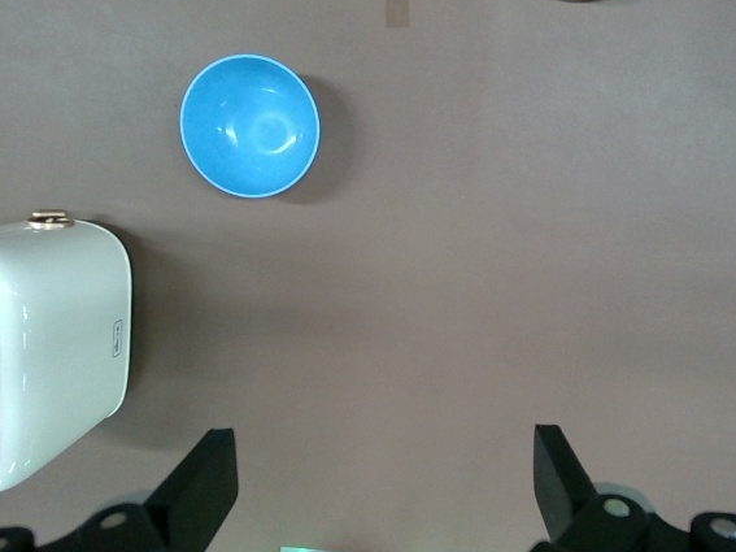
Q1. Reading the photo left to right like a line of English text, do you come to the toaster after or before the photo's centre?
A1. before

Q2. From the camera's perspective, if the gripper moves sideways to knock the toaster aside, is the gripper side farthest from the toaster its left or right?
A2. right

